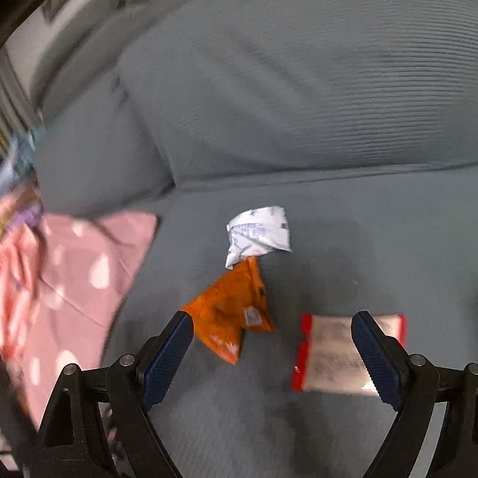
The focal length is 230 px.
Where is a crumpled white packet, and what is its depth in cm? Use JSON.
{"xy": [257, 234], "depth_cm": 24.5}
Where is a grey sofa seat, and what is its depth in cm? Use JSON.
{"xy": [404, 239], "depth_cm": 23.6}
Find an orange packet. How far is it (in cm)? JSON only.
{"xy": [231, 316], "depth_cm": 19.7}
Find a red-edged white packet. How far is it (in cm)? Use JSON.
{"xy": [345, 353], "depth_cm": 17.6}
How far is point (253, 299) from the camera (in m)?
0.210
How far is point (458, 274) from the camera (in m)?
0.190
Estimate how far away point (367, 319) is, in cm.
9.8
